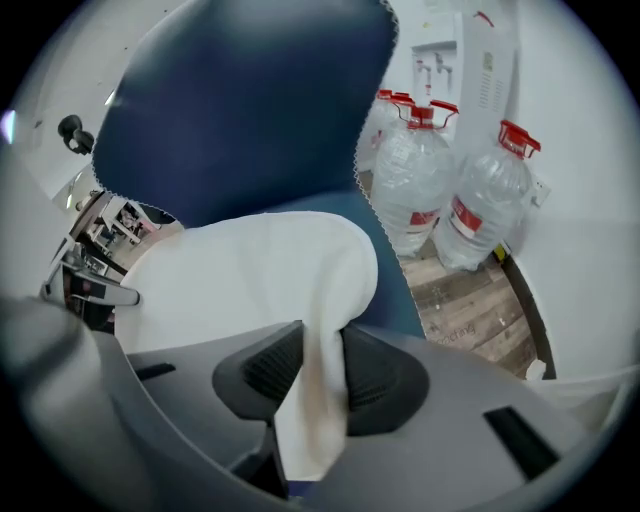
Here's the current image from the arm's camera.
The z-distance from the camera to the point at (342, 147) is 19.2 centimeters.
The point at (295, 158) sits 19.6 centimeters from the camera.
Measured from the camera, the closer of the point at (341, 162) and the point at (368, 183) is the point at (341, 162).
